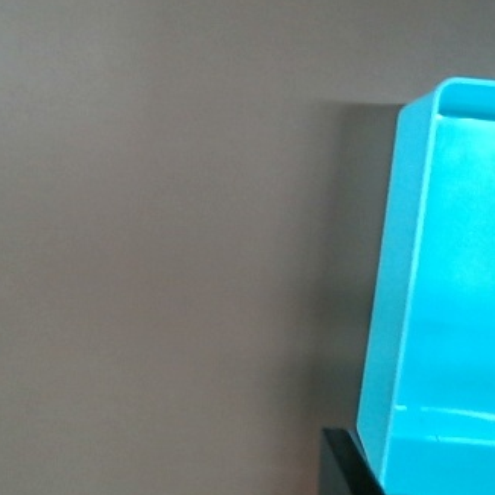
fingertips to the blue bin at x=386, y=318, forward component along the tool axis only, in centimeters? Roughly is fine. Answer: Around 31 centimeters forward.
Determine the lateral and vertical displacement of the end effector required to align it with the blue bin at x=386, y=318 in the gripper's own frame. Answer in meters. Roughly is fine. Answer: Move 0.17 meters to the right and 0.05 meters down.
